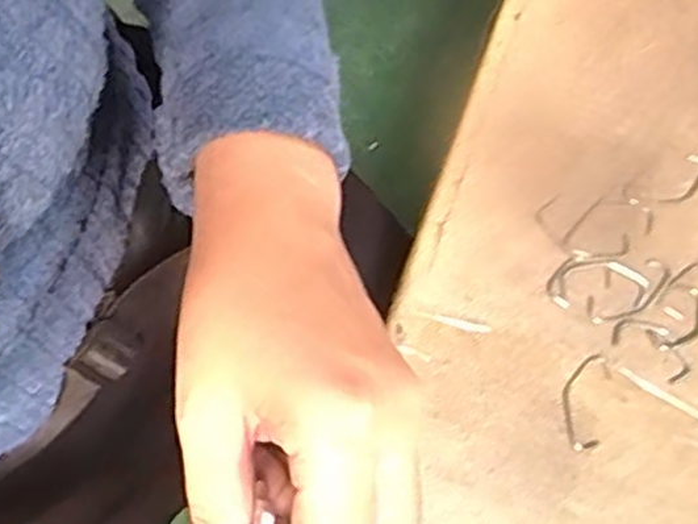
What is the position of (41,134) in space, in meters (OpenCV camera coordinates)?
(-0.072, -0.030, 0.184)

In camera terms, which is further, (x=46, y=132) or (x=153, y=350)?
(x=153, y=350)

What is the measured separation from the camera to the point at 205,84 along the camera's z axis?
248 millimetres

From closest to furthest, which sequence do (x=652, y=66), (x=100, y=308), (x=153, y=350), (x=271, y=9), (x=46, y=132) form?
(x=46, y=132), (x=271, y=9), (x=100, y=308), (x=153, y=350), (x=652, y=66)

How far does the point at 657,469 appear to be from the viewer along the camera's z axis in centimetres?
33.5

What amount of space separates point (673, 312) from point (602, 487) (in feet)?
0.26

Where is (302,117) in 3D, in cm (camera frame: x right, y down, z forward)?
(-1.4, -4.5, 24.9)

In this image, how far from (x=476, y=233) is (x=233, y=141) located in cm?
14.9

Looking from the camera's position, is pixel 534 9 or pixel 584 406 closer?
pixel 584 406

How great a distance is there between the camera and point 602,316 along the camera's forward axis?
1.144 ft

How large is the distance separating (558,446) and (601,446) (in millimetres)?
18

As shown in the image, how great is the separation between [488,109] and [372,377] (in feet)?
0.64

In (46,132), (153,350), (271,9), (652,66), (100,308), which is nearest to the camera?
(46,132)

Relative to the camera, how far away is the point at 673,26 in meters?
0.38

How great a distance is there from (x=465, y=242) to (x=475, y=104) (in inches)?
2.62

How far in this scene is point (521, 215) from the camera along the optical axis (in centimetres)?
36.0

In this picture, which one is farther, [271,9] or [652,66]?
[652,66]

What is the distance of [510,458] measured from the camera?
0.34m

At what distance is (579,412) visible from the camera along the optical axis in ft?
1.11

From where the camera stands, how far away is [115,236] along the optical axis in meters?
0.31

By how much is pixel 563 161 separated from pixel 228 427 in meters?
0.21

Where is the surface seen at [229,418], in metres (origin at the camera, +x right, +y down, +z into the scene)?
(-0.034, 0.044, 0.223)

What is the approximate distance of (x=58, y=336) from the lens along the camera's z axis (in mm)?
290
